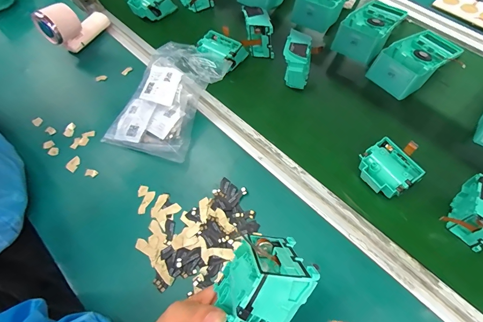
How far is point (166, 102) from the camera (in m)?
0.47
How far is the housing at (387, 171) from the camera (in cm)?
43.7
